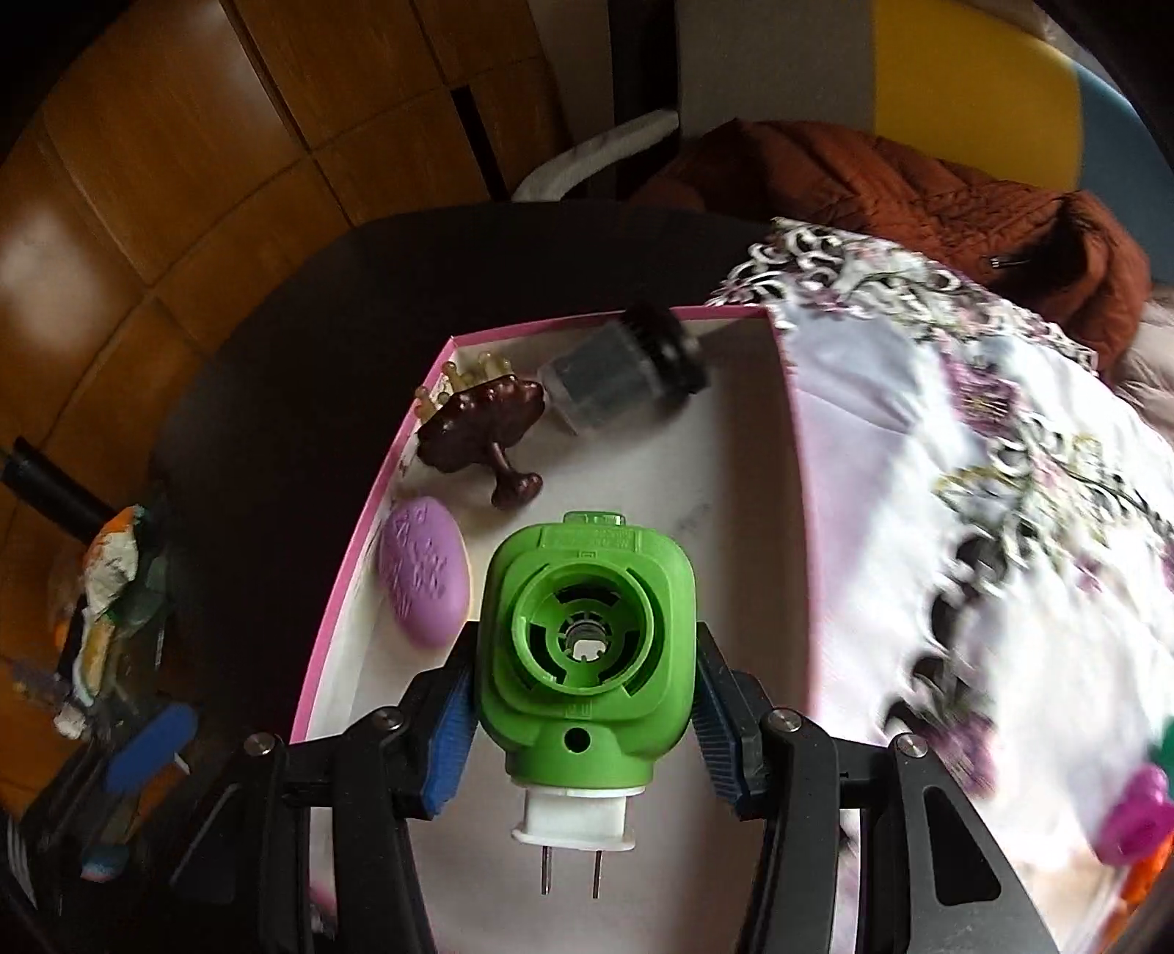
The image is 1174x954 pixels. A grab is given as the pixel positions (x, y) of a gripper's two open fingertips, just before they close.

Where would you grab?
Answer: [[534, 373], [554, 443]]

